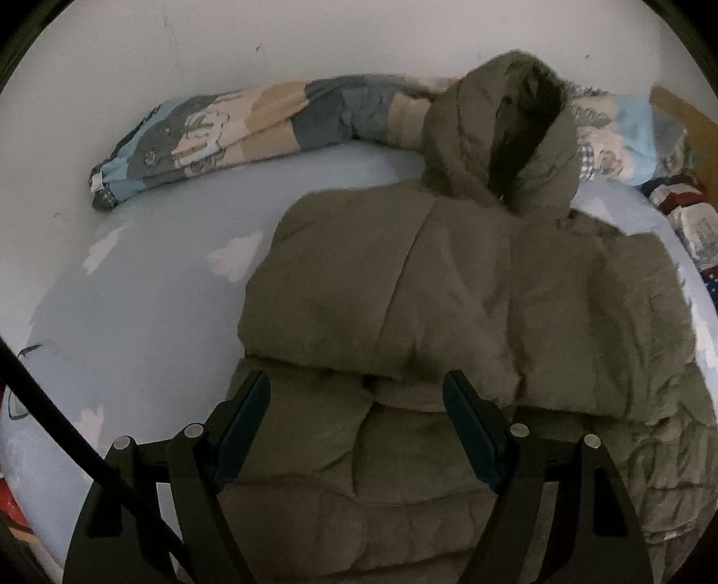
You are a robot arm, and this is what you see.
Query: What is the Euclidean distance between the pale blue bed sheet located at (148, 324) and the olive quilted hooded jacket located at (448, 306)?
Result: Looks like 12.3 in.
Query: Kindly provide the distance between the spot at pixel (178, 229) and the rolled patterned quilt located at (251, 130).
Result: My estimate is 9.3 in.
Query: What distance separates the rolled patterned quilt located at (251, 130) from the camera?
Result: Around 17.0 in.
